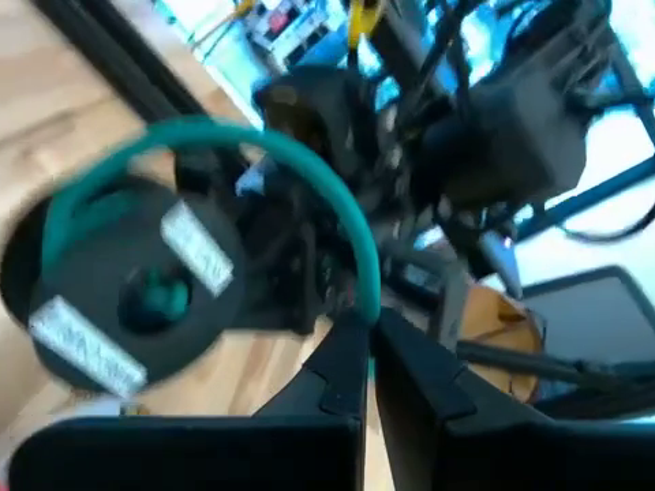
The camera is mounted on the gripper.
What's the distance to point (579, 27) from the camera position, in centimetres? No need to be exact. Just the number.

21

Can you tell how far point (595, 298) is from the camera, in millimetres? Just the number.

1365

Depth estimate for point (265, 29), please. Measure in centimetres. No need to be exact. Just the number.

287

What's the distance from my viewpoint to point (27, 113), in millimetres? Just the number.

318

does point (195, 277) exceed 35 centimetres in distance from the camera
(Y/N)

N

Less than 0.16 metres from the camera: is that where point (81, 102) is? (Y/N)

N

